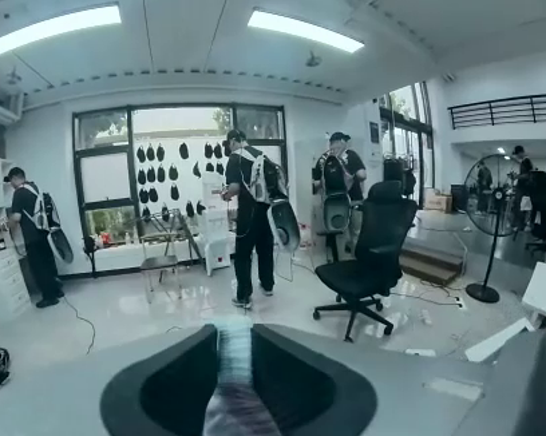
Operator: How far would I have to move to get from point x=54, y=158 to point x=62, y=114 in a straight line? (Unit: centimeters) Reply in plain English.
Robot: As the crow flies, point x=54, y=158 to point x=62, y=114 is 72cm.
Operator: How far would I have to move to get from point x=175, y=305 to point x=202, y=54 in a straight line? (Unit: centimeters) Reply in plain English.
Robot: As the crow flies, point x=175, y=305 to point x=202, y=54 is 313cm.
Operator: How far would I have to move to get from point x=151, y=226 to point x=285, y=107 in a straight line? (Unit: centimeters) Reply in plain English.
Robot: As the crow flies, point x=151, y=226 to point x=285, y=107 is 316cm.
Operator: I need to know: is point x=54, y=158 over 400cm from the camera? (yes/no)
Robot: No
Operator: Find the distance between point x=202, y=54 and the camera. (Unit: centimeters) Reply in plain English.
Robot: The camera's distance to point x=202, y=54 comes out to 215cm.
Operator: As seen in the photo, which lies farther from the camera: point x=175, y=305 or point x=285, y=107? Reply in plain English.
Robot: Given point x=175, y=305 and point x=285, y=107, the farther one from the lens is point x=285, y=107.
